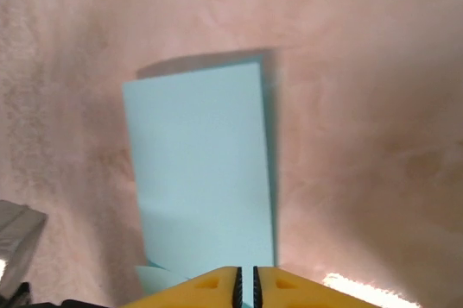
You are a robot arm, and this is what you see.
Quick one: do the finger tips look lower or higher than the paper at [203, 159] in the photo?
lower

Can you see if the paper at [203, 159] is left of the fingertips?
yes

